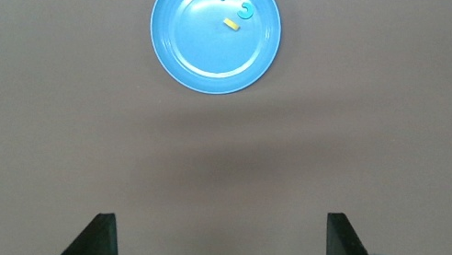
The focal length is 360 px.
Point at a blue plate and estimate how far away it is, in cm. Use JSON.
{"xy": [215, 17], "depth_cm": 55.3}
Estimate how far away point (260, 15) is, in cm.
54.9
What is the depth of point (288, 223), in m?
0.619
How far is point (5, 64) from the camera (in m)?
0.574
